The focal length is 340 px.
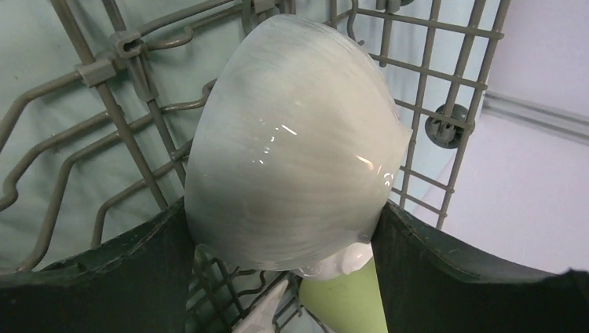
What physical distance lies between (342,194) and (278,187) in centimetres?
2.3

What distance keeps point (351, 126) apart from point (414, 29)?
237 millimetres

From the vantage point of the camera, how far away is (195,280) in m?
0.223

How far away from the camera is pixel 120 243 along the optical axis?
9.1 centimetres

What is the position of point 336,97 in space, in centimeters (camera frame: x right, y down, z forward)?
(1.4, -2.3, 11.2)

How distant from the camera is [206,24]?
0.152 metres

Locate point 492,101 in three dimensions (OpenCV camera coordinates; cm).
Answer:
(38.1, -12.5, 65.5)

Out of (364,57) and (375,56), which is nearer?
(364,57)

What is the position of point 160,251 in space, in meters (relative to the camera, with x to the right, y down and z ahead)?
(-0.039, 0.025, 0.098)

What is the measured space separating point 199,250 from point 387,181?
0.459 feet

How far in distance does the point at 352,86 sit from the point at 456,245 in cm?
5.9

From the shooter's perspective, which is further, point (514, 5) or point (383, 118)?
point (514, 5)

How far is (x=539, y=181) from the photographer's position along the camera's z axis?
0.554m

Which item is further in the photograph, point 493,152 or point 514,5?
point 493,152

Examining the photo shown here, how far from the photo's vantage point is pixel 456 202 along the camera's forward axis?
567 mm

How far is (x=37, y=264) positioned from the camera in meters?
0.143

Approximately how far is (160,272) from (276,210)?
1.55 inches

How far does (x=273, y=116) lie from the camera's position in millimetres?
106

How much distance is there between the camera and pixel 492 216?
53.9 cm

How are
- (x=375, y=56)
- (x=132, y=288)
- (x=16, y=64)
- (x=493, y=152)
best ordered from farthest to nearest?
(x=493, y=152) > (x=375, y=56) > (x=16, y=64) > (x=132, y=288)

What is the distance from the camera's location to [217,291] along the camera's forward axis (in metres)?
0.248

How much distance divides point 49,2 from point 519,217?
0.613m

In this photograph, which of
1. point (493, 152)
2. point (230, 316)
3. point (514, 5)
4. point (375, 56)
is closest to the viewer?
point (375, 56)
